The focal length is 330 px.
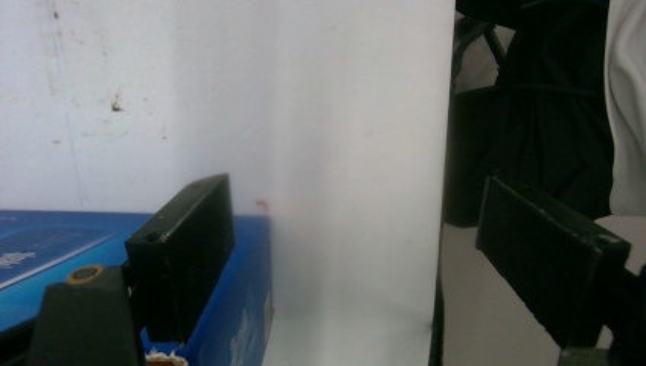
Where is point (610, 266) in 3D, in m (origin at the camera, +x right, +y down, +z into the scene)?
(0.056, 0.016, 0.064)

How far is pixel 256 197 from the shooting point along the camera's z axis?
0.27m

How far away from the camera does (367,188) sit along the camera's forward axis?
10.45 inches

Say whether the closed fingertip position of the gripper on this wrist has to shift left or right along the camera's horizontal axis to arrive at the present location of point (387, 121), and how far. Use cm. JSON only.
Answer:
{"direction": "right", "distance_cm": 4.0}

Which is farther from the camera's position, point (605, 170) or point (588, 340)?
point (605, 170)

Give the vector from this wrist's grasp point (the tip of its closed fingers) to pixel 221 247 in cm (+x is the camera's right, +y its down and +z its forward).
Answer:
(-4.2, 1.3, -0.9)

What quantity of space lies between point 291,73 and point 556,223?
211 mm

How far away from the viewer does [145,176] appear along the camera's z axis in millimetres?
266

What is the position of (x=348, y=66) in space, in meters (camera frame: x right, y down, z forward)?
(0.018, -0.087, 0.247)

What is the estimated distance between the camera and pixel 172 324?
75 mm

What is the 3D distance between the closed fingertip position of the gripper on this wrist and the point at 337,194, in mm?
153

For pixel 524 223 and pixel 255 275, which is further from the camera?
pixel 255 275

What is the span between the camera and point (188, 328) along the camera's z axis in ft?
0.26

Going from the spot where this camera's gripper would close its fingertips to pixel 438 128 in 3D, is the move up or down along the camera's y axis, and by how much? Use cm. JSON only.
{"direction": "up", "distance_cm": 5.0}

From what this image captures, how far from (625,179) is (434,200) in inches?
9.19

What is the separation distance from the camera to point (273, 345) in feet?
0.97

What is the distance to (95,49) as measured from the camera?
247 mm

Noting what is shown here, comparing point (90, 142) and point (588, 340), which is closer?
point (588, 340)

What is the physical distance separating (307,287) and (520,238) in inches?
8.72

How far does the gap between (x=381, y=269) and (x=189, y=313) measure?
0.22 metres

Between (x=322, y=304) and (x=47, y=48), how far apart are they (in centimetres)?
29.5

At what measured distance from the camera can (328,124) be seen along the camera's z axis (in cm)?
25.6

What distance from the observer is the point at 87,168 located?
0.27 metres

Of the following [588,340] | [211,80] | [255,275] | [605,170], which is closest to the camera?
[588,340]

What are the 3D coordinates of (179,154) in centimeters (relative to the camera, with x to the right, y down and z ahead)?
(-11.5, -2.3, 26.2)

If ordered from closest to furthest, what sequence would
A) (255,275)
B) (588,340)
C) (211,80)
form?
1. (588,340)
2. (255,275)
3. (211,80)

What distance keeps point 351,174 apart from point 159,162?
15.4 centimetres
